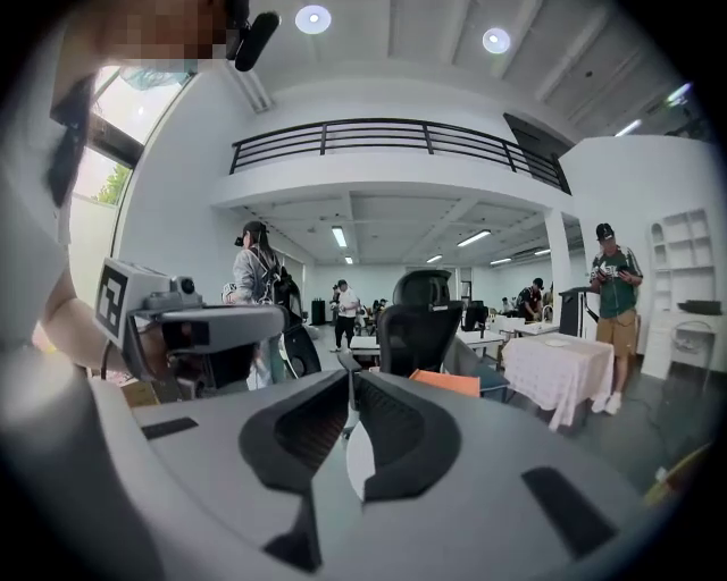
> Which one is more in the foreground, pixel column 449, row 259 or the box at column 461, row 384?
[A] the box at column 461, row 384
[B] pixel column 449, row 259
[A]
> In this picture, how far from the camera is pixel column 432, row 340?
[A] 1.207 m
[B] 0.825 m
[B]
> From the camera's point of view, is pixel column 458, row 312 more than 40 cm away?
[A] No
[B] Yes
[B]
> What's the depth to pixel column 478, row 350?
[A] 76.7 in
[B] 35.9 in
[A]
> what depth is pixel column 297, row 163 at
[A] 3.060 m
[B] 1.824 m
[B]
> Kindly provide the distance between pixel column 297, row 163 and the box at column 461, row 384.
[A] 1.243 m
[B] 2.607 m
[B]
